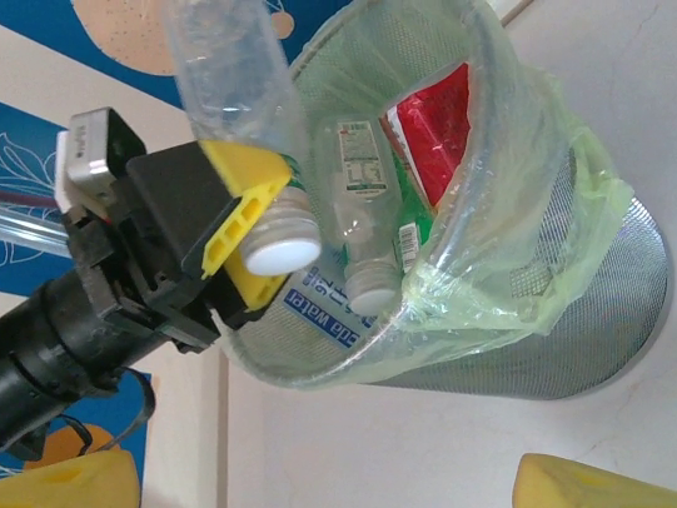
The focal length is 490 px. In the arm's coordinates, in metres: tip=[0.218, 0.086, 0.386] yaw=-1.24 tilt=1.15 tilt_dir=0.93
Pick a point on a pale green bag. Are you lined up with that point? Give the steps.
Pale green bag: pixel (492, 294)
Spot straight below the gripper: right of the image
Error right in the image ≈ -0.038 m
Error up in the image ≈ 0.085 m
Image right, in the arm's axes = (cos(yaw), sin(yaw)) = (cos(-1.24), sin(-1.24)) = (0.325, -0.946)
Image up, in the arm's axes = (-sin(yaw), cos(yaw)) = (0.946, 0.325)
Move = error right × image right + error up × image up = -0.038 × (0.325, -0.946) + 0.085 × (0.946, 0.325) = (0.068, 0.064) m
New position = tip + move = (0.218, 0.086) + (0.068, 0.064) = (0.286, 0.150) m
Length of the move = √(0.068² + 0.064²) = 0.093 m
Lined up (within 0.02 m)? 0.093 ≥ 0.02, so no
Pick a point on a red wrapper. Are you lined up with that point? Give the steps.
Red wrapper: pixel (427, 124)
Spot straight below the gripper: right of the image
Error right in the image ≈ -0.042 m
Error up in the image ≈ 0.169 m
Image right, in the arm's axes = (cos(yaw), sin(yaw)) = (cos(-1.24), sin(-1.24)) = (0.325, -0.946)
Image up, in the arm's axes = (-sin(yaw), cos(yaw)) = (0.946, 0.325)
Move = error right × image right + error up × image up = -0.042 × (0.325, -0.946) + 0.169 × (0.946, 0.325) = (0.146, 0.095) m
New position = tip + move = (0.218, 0.086) + (0.146, 0.095) = (0.364, 0.181) m
Length of the move = √(0.146² + 0.095²) = 0.174 m
Lined up (within 0.02 m)? 0.174 ≥ 0.02, so no
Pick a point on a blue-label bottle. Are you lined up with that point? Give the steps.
Blue-label bottle: pixel (322, 312)
Spot straight below the gripper: right of the image
Error right in the image ≈ -0.203 m
Error up in the image ≈ 0.131 m
Image right, in the arm's axes = (cos(yaw), sin(yaw)) = (cos(-1.24), sin(-1.24)) = (0.325, -0.946)
Image up, in the arm's axes = (-sin(yaw), cos(yaw)) = (0.946, 0.325)
Move = error right × image right + error up × image up = -0.203 × (0.325, -0.946) + 0.131 × (0.946, 0.325) = (0.058, 0.235) m
New position = tip + move = (0.218, 0.086) + (0.058, 0.235) = (0.276, 0.321) m
Length of the move = √(0.058² + 0.235²) = 0.242 m
Lined up (within 0.02 m)? 0.242 ≥ 0.02, so no
